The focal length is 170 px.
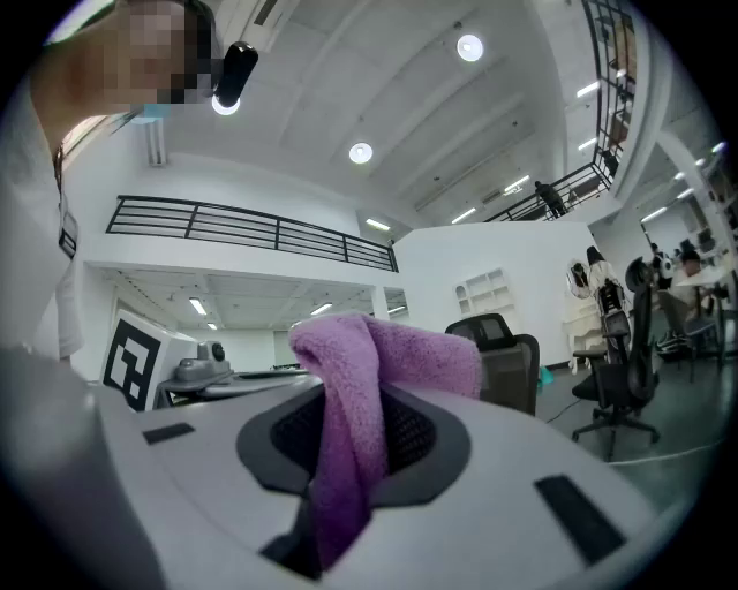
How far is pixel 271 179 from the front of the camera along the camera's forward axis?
332.9 cm

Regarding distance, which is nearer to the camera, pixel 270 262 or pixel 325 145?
pixel 270 262

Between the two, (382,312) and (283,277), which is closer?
(283,277)

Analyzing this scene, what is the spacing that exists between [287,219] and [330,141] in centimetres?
259.9

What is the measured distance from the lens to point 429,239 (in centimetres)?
368.1

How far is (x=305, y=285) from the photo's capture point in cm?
345.4

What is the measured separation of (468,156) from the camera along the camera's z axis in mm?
4141

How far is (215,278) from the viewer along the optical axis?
257.2 centimetres

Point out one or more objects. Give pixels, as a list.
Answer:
- cloth [353, 392]

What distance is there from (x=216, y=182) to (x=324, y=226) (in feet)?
8.30

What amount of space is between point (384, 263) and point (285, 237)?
2459 millimetres

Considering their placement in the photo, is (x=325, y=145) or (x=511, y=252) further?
(x=325, y=145)

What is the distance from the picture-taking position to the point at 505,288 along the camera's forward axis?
7.732 ft

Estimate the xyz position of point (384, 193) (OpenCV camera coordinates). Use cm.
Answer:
(77.0, -338.0, 533.4)

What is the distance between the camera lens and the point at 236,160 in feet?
8.91

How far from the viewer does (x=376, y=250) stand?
441.6 cm

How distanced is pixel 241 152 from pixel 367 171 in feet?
11.35

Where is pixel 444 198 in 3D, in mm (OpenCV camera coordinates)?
(3201, -3672, 5868)
